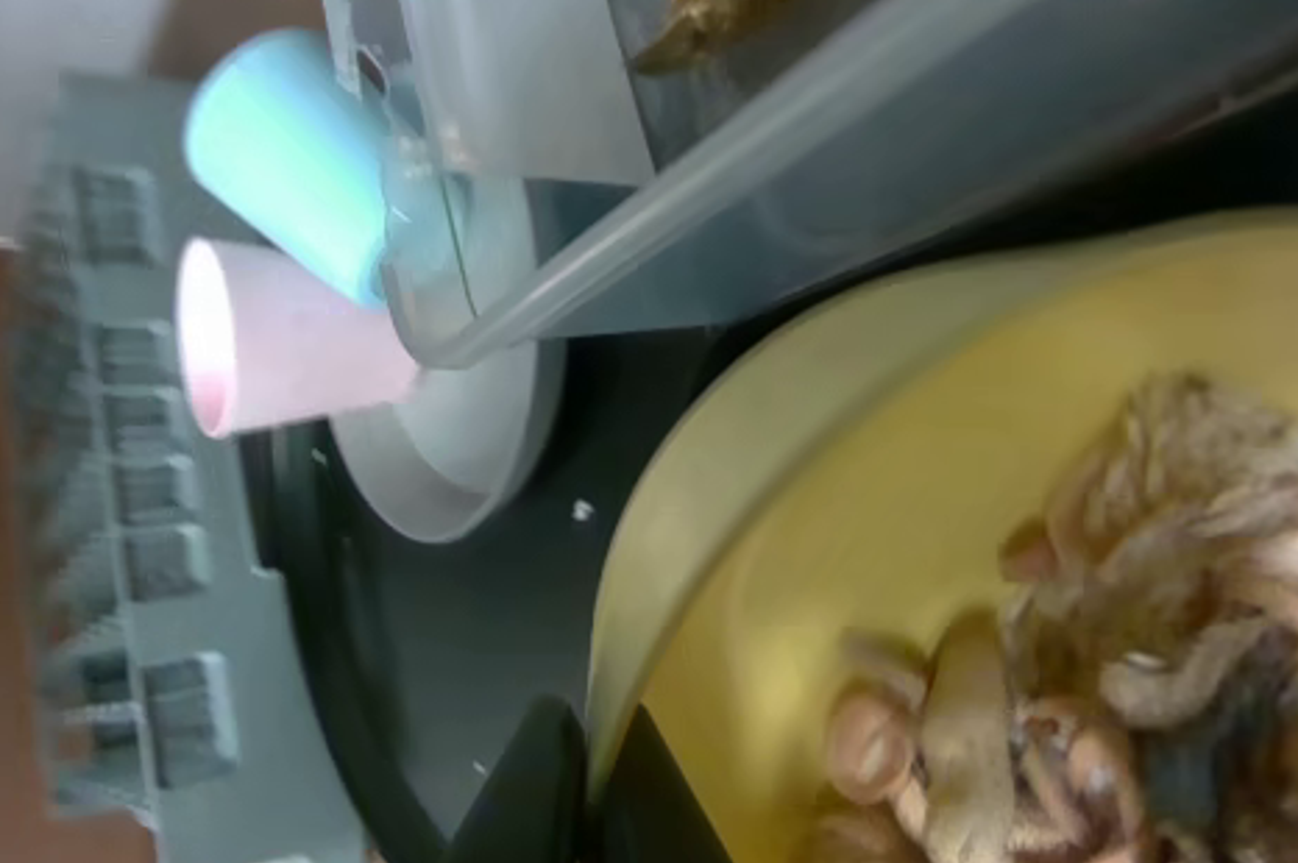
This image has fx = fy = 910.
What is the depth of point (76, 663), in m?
0.847
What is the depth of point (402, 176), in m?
0.193
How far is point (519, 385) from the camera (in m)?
0.337
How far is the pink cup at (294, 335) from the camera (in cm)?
34.8
